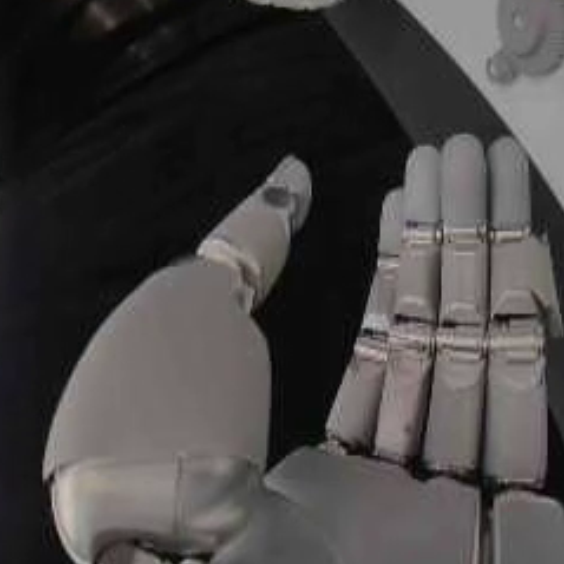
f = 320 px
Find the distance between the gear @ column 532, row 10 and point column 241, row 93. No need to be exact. 1.2m
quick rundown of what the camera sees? A jointed robot hand fills most of the view, with its thumb on the left and four fingers pointing up on the right. Behind it is a dark area with a grey band and a pale surface at the top right, where a grey gear-like part is partly in view. Part of a whitish object also shows at the top edge.
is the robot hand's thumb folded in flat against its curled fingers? No, the thumb is held out to the left, well apart from the fingers, which are extended straight.
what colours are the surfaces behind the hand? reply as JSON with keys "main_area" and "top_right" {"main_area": "black", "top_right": "white"}
